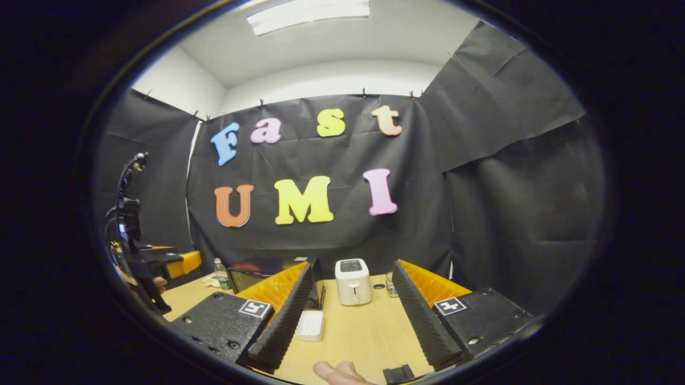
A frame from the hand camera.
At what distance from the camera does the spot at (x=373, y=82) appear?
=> 1410 mm
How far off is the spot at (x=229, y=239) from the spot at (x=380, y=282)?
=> 914 mm
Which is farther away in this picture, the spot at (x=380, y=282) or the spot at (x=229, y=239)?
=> the spot at (x=229, y=239)
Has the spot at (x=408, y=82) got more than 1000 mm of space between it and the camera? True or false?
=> true
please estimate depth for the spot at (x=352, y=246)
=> 907 mm
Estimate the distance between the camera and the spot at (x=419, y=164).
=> 951 mm
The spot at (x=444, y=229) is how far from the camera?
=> 874 mm
